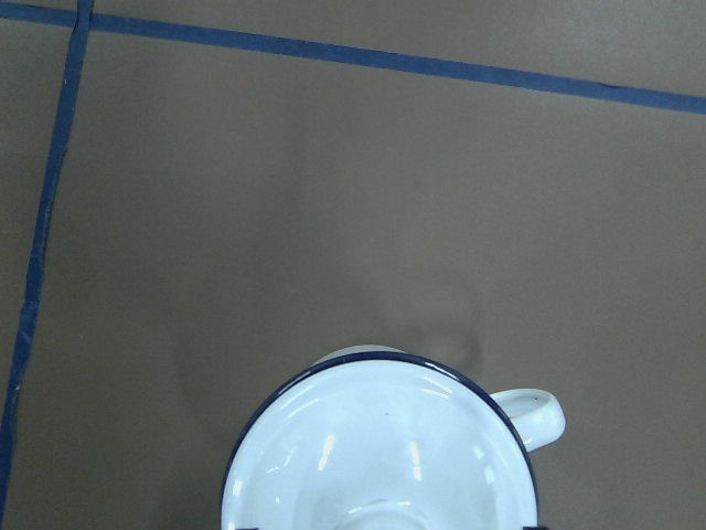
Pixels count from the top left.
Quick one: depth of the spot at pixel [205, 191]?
~28.8 cm
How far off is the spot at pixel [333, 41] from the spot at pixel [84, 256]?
~18.5 cm
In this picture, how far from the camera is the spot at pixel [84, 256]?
~28.5 cm
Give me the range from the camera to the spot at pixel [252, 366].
~28.3 cm
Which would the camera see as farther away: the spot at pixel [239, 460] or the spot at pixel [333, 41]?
The spot at pixel [333, 41]
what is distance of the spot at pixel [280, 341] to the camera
~28.3 cm
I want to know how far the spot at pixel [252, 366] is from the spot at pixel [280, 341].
~2.1 cm
